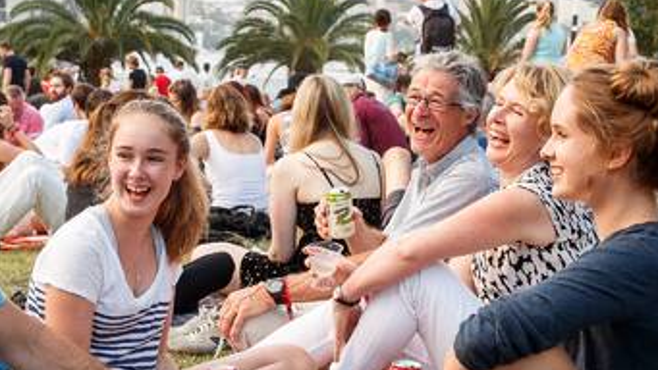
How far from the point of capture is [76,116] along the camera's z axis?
13.1m

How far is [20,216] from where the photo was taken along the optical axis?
9.80 meters

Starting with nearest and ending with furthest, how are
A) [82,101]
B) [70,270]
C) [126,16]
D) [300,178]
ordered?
[70,270], [300,178], [82,101], [126,16]

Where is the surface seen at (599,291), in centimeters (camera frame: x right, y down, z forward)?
(63, 25, 312)

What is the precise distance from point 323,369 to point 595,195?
1796 millimetres

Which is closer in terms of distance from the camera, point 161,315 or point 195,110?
point 161,315

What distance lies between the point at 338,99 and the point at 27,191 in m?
3.73

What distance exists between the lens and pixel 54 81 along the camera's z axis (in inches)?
624

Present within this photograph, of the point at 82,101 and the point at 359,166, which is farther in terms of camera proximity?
the point at 82,101

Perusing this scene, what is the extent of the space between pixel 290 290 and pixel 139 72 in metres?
10.7

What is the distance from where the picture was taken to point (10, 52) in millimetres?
17775

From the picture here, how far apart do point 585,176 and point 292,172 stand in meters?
3.37

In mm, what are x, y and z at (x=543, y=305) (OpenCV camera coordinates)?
(490, 278, 3048)

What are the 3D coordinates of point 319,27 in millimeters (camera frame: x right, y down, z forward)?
(-320, -4983, 41565)

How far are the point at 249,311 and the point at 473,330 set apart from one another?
9.03ft

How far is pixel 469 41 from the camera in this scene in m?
44.6

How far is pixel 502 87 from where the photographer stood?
468 centimetres

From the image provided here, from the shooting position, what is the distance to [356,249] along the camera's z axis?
213 inches

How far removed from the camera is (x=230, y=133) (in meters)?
9.44

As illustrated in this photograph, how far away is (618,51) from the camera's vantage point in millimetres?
11934

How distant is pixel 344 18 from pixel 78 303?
129 ft

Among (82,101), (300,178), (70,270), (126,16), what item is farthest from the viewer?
(126,16)

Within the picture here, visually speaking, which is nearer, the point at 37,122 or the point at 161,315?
the point at 161,315
